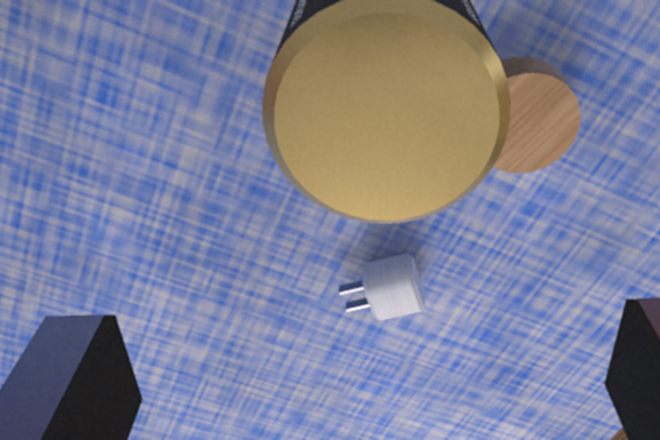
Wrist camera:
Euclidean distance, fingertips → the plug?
My estimate: 224 mm.
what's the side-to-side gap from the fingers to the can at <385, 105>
Maybe 5 mm right.
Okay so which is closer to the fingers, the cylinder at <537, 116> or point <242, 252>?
The cylinder at <537, 116> is the closer one.
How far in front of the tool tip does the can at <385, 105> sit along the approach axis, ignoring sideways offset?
The can at <385, 105> is 93 mm ahead.
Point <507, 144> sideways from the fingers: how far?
For point <507, 144>: 64 mm right.
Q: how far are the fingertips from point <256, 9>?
About 209 mm.
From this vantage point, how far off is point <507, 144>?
Around 288 mm.
